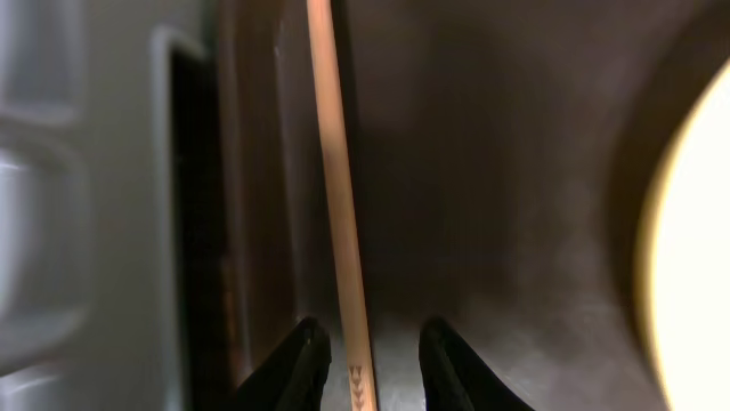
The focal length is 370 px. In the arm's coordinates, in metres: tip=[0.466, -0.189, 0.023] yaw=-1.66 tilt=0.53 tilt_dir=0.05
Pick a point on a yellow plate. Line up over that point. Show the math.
Yellow plate: pixel (682, 264)
Spot straight below the gripper: (369, 322)
Error right in the picture ≈ 0.090 m
Error up in the picture ≈ 0.018 m
Picture right, in the arm's axes = (cos(yaw), sin(yaw)) = (cos(-1.66), sin(-1.66)) = (-0.089, -0.996)
Picture up, in the arm's axes = (-sin(yaw), cos(yaw)) = (0.996, -0.089)
Move = error right × picture right + error up × picture up = 0.090 × (-0.089, -0.996) + 0.018 × (0.996, -0.089) = (0.010, -0.091) m
New position = tip + move = (0.466, -0.189) + (0.010, -0.091) = (0.476, -0.280) m
Distance to move = √(0.010² + (-0.091)²) = 0.092 m
Lined up to begin with (within 0.02 m)? 0.092 ≥ 0.02, so no
